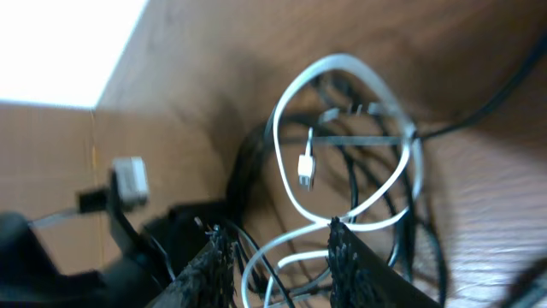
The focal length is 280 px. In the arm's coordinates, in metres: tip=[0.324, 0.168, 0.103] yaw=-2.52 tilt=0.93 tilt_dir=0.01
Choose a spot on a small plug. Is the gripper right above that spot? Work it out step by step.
Small plug: at (306, 161)
Where the gripper would land: (409, 214)
Gap right in the picture ~ -0.082 m
Gap up in the picture ~ 0.034 m
Picture right, in the arm's axes = (cos(yaw), sin(yaw)) = (cos(-2.52), sin(-2.52)) = (-0.813, -0.582)
Picture up, in the arm's axes = (-sin(yaw), cos(yaw)) = (0.582, -0.813)
Move = gap right * picture right + gap up * picture up = -0.082 * (-0.813, -0.582) + 0.034 * (0.582, -0.813) = (0.086, 0.020) m
Goal = tip + move = (0.324, 0.168) + (0.086, 0.020) = (0.410, 0.188) m
Distance to move = sqrt(0.086**2 + 0.020**2) = 0.088 m
Lined up (within 0.02 m)? 0.088 >= 0.02, so no
